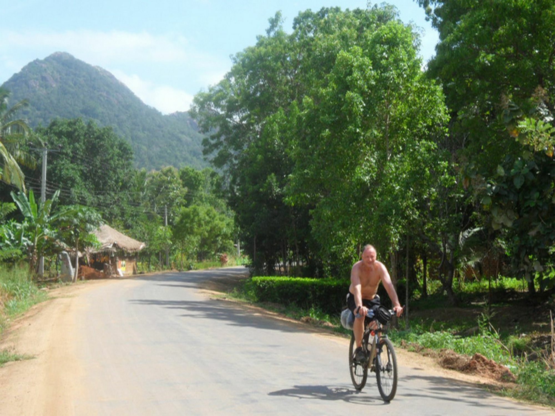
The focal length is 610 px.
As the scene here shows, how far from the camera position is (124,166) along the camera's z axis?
58.0 meters

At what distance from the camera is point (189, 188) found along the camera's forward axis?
79.4 metres

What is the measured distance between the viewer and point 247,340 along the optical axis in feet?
40.3

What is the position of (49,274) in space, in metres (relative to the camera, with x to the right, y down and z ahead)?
(-14.56, 4.23, 38.84)

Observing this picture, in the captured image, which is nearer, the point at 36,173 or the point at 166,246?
the point at 36,173

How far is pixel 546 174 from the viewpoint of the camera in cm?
1055

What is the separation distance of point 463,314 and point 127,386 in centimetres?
1678

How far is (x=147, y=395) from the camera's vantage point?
7.23m

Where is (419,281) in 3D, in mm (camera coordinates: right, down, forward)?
(8008, 4156, 34125)

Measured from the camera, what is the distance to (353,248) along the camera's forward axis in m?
20.4

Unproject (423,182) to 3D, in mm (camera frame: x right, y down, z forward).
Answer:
(4123, -735, 17203)

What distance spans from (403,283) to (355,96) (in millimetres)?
11977

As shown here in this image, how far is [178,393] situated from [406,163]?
1162 cm

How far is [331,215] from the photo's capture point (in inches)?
728

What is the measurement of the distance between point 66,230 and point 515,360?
89.7 feet

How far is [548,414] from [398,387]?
6.51ft

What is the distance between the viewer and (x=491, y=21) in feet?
51.4

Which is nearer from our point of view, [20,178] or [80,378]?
[80,378]

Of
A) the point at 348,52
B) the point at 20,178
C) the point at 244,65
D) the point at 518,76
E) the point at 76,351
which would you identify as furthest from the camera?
the point at 244,65

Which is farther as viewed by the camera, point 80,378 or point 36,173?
point 36,173

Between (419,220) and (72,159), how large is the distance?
39.3 metres

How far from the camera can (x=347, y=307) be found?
7.74 metres

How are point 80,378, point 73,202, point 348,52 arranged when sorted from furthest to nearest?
1. point 73,202
2. point 348,52
3. point 80,378
